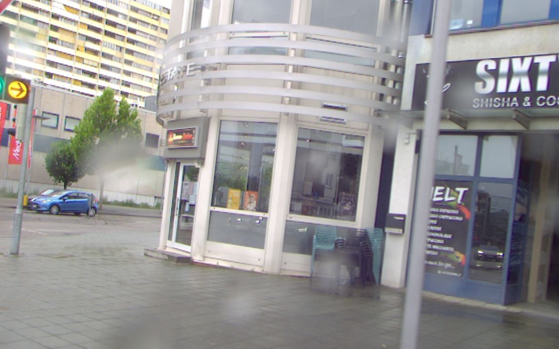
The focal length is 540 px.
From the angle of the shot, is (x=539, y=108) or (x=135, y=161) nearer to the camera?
(x=539, y=108)

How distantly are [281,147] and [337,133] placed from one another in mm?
1271

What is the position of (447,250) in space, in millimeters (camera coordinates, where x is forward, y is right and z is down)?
(10462, 3218, 1406)

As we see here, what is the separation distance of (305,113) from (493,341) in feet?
19.4

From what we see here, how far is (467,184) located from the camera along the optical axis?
1050 centimetres

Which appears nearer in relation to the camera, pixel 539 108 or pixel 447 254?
pixel 539 108

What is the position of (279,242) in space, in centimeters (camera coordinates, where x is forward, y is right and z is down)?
(1156, 0, 140)

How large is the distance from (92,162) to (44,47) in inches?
1509

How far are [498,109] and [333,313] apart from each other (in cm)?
428

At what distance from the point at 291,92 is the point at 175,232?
453 cm

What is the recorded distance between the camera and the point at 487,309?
936cm

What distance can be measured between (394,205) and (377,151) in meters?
1.36

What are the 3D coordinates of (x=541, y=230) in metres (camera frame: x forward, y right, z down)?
(11.22, 5.32, 1.10)

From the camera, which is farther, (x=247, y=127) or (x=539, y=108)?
(x=247, y=127)

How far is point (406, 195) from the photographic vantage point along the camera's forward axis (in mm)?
10988

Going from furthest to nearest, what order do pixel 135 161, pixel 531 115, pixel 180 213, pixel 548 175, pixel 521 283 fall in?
pixel 135 161 > pixel 180 213 > pixel 548 175 > pixel 521 283 > pixel 531 115

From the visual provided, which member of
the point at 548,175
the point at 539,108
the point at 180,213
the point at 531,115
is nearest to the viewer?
the point at 539,108

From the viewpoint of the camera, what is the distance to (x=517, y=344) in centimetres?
667

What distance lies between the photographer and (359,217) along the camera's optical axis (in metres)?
11.9

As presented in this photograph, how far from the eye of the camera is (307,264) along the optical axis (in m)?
11.7

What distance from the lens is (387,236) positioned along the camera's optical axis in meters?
11.0

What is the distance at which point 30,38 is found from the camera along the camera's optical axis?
21.3 ft

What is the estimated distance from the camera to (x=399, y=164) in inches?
437
